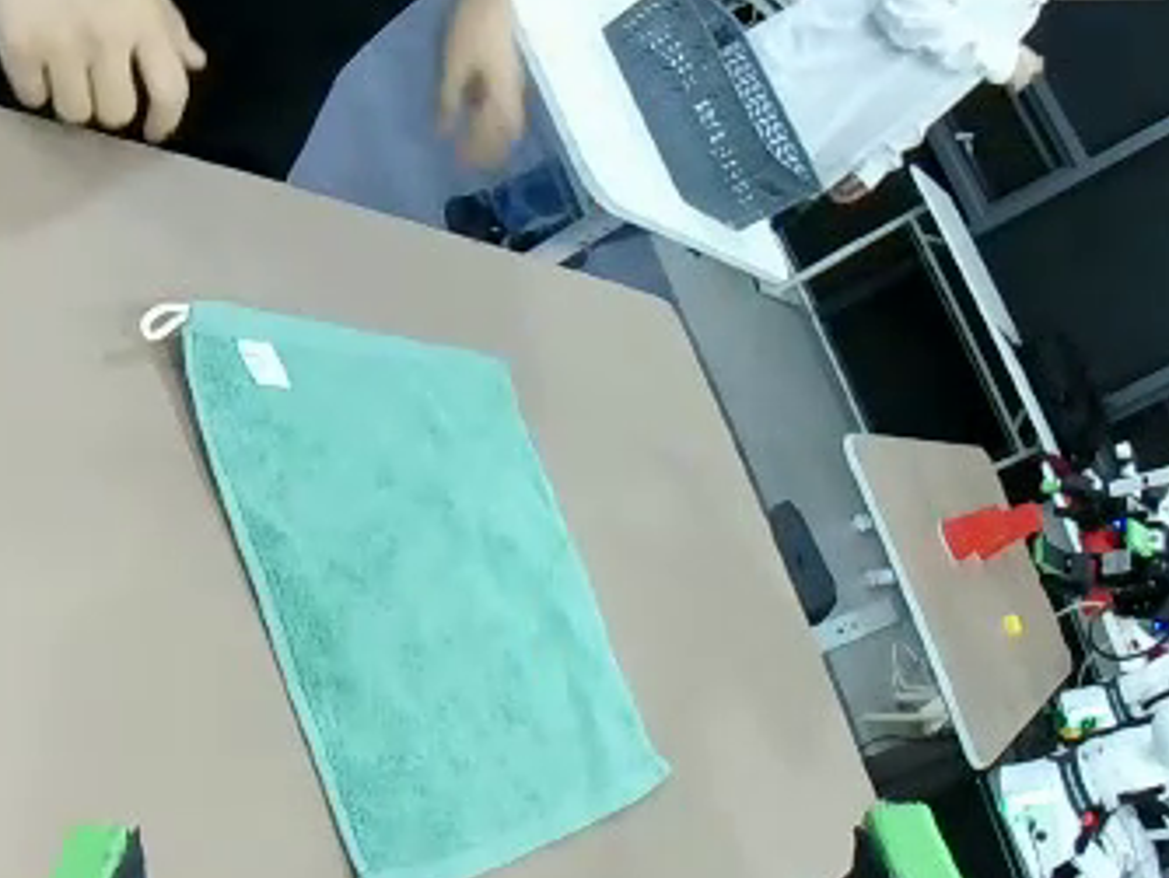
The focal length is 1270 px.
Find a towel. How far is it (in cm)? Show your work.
Pixel: (414, 599)
Endpoints: (331, 322), (522, 856)
Size in pixels = sqrt((522 - 331)^2 + (856 - 322)^2) = 567 px
True size: about 34.6 cm
Distance = focal length * true size / size in pixels = 1270 * 34.6 / 567 = 77.5 cm
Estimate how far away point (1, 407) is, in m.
0.55
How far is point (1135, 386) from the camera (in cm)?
382.5
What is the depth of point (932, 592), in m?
2.03
